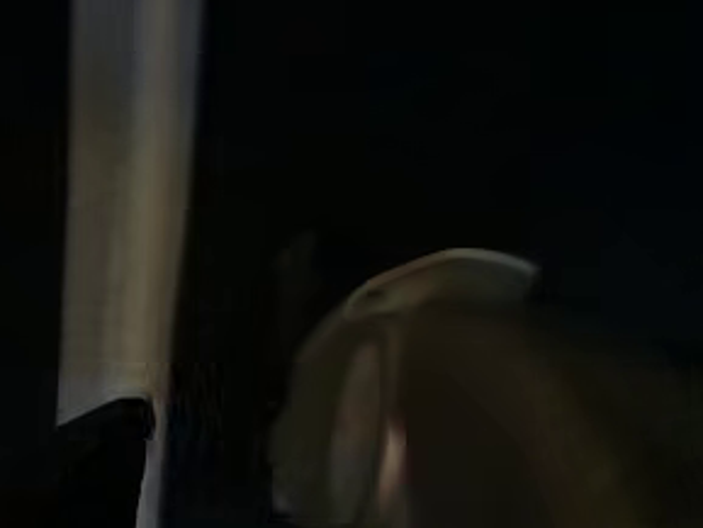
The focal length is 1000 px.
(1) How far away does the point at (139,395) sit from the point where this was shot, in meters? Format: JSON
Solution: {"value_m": 0.573}
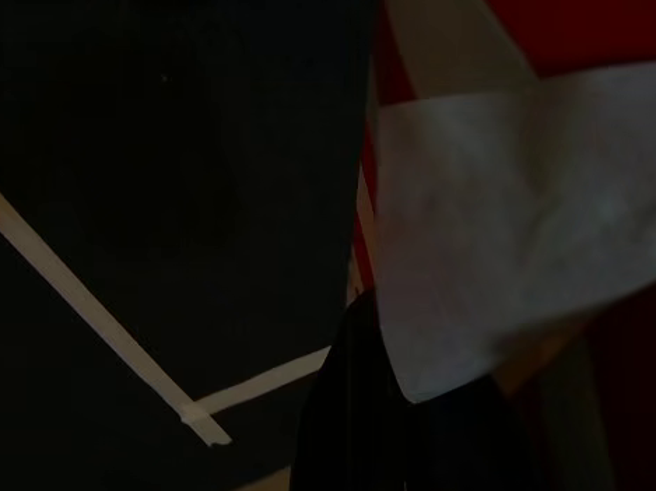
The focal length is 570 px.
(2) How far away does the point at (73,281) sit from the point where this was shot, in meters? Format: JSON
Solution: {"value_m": 0.740}
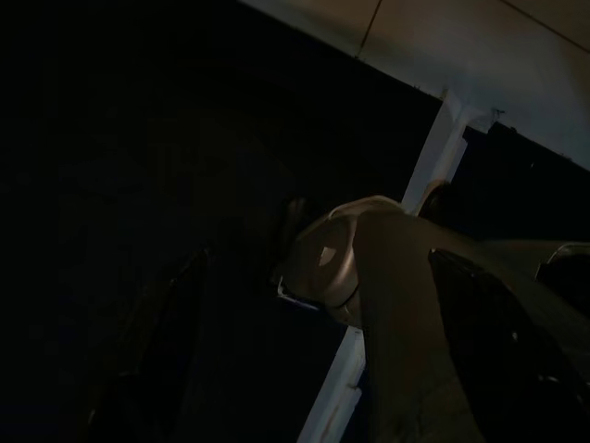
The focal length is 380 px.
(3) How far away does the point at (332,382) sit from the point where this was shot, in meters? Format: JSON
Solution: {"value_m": 0.676}
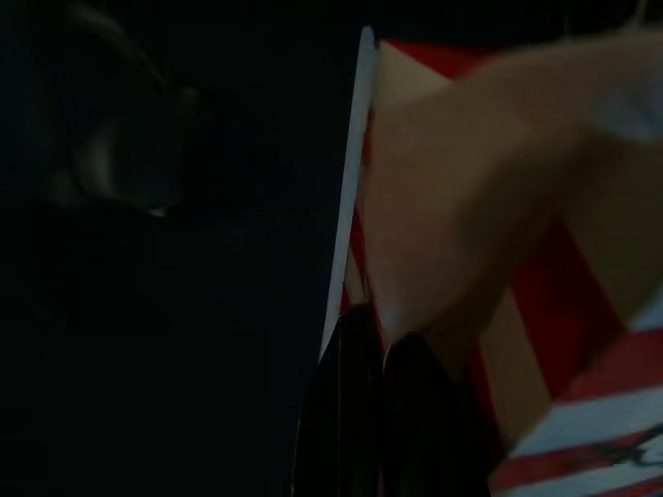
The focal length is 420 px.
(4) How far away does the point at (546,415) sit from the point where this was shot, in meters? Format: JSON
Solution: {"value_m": 0.070}
